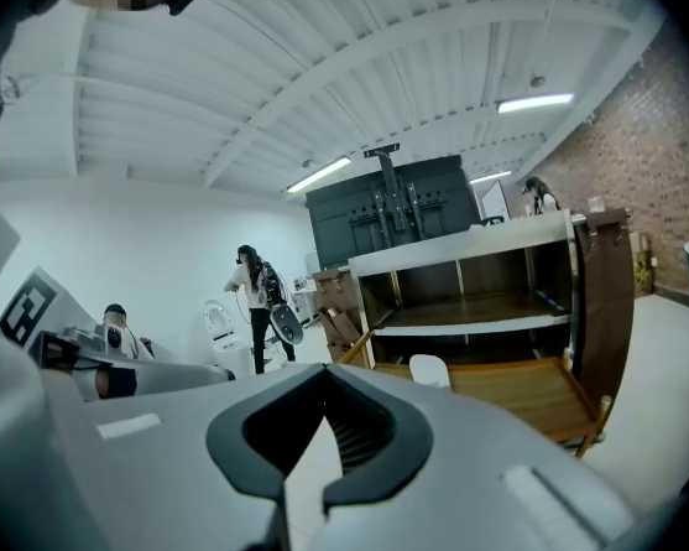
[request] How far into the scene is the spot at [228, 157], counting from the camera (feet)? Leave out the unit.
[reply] 6.2
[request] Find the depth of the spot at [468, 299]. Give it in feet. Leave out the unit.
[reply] 2.8
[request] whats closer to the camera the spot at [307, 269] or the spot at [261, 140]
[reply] spot at [261, 140]
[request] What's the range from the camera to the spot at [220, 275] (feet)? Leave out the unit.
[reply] 7.7
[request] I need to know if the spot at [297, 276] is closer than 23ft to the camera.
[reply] Yes
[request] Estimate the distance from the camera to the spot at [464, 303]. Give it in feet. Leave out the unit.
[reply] 2.6
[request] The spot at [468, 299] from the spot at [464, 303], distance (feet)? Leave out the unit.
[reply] 0.3
